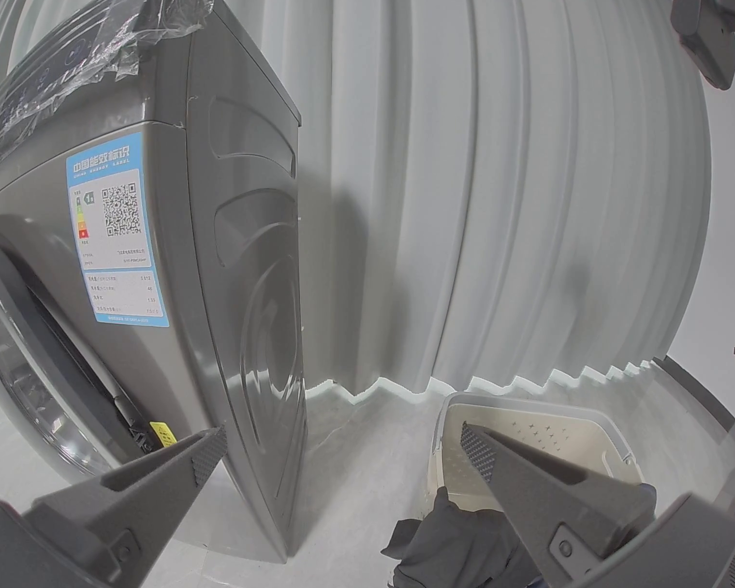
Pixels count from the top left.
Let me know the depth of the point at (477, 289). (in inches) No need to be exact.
~31 in
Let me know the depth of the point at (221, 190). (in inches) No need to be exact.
~6 in
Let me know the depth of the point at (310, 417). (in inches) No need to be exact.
~31 in
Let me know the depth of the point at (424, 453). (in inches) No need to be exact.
~27 in
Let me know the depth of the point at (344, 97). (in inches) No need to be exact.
~22 in
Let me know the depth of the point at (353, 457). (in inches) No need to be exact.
~25 in
